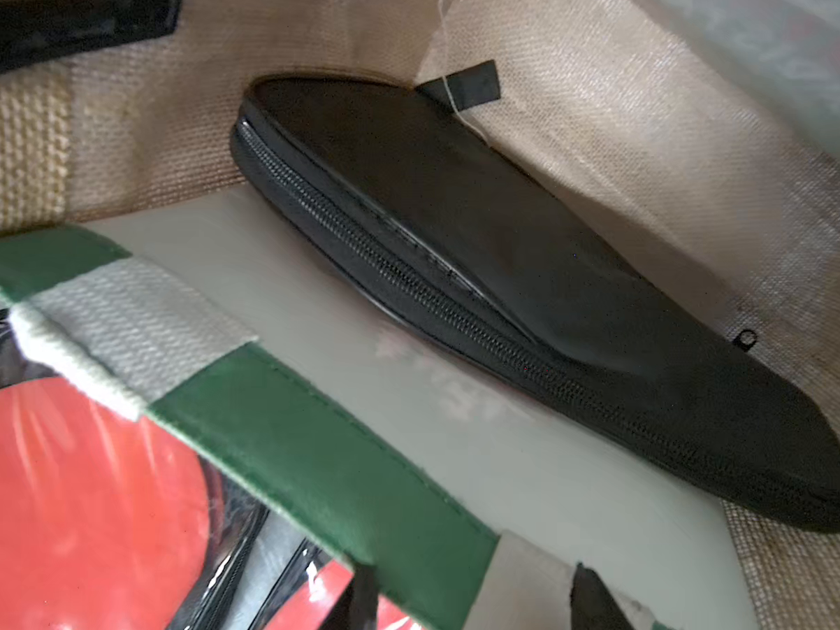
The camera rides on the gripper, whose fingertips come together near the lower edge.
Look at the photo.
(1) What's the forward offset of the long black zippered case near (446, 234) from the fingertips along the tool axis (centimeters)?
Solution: The axial distance from the jaws to the long black zippered case near (446, 234) is 8.8 cm.
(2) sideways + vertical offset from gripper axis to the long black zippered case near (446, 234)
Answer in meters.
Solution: In the gripper frame, pointing the fingers straight at the long black zippered case near (446, 234) calls for a shift of 0.012 m to the left and 0.045 m up.
